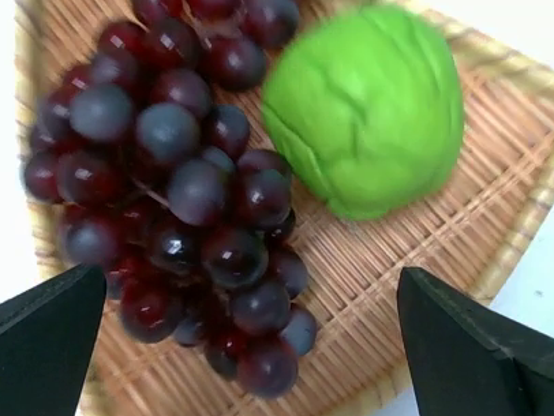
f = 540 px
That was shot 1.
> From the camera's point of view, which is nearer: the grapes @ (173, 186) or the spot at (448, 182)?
grapes @ (173, 186)
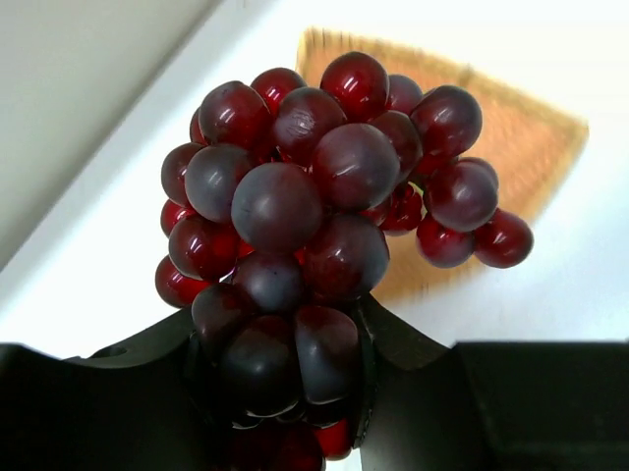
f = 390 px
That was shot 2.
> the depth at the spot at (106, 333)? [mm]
375
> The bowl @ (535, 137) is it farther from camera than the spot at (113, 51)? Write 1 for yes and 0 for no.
0
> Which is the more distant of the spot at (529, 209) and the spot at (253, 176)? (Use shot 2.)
spot at (529, 209)
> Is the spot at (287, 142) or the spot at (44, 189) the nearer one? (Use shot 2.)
spot at (287, 142)
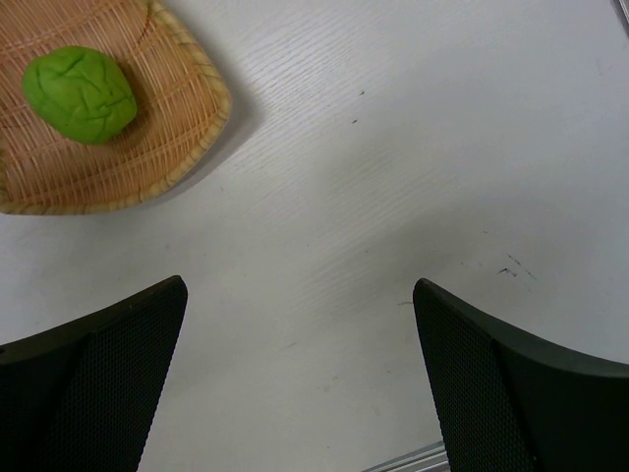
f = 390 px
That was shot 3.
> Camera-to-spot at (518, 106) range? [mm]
287
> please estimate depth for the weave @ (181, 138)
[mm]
309
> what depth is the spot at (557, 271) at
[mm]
313
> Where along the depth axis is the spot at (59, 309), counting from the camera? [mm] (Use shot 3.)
393
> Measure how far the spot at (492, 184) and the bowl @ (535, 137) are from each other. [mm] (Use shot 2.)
221
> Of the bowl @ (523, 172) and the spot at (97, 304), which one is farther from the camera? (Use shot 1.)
bowl @ (523, 172)
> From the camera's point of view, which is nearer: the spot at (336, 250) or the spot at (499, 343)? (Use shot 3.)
spot at (499, 343)
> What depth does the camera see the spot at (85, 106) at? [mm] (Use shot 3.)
267
